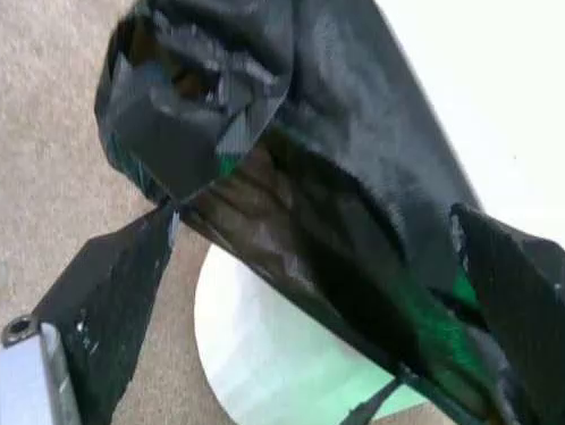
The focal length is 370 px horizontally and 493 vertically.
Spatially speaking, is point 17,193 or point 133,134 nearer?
point 133,134

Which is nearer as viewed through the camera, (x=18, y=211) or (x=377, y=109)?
(x=377, y=109)

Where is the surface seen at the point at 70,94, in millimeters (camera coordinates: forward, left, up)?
(440, 252, 105)

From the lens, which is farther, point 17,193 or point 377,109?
point 17,193

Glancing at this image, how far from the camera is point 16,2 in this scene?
0.456 metres

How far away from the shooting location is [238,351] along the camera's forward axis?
0.330 meters

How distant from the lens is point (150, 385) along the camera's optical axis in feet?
1.148

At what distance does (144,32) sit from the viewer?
153 millimetres

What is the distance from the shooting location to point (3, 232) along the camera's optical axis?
343 mm

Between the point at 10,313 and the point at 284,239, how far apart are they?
0.275m

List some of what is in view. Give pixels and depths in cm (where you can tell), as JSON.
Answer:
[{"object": "garbage bag", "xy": [301, 169]}, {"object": "trash bin", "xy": [268, 378], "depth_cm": 31.7}]

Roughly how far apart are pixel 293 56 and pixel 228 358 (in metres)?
0.253

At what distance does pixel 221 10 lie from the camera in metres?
0.140

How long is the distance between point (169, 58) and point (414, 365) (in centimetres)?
16.2

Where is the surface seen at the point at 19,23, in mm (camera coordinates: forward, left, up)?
(447, 317, 171)

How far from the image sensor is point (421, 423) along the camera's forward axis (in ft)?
1.639

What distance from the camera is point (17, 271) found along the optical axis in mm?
335

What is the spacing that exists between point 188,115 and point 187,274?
11.73 inches
